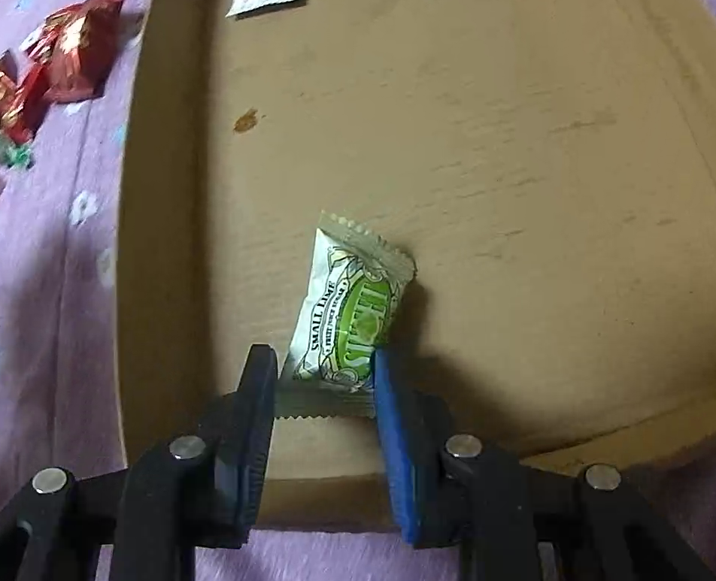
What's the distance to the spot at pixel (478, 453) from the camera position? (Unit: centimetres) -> Roughly 8.0 cm from the viewpoint.
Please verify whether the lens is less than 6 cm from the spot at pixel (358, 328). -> no
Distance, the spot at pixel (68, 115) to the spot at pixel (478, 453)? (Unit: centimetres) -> Straight line: 27.1 cm.
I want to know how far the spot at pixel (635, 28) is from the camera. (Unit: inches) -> Looks like 5.5 in.
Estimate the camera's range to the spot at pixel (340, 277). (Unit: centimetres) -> The camera is 12.3 cm from the spot at pixel (340, 277).
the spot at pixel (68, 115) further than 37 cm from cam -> no
